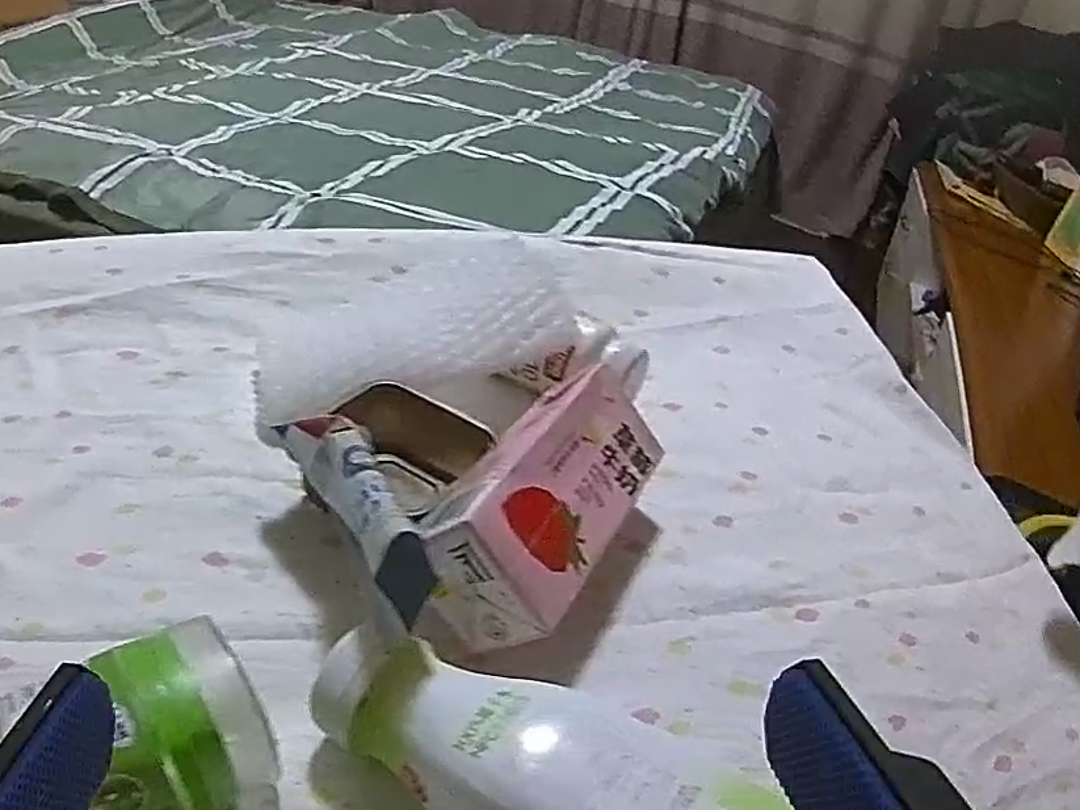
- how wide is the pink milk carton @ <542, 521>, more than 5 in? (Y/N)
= N
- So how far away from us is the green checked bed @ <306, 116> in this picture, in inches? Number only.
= 53.5
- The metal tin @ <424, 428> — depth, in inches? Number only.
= 13.6
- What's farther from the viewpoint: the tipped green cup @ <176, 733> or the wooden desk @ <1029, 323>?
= wooden desk
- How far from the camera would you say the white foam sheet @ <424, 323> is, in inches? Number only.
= 14.6
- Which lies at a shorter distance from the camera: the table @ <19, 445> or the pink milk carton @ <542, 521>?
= pink milk carton
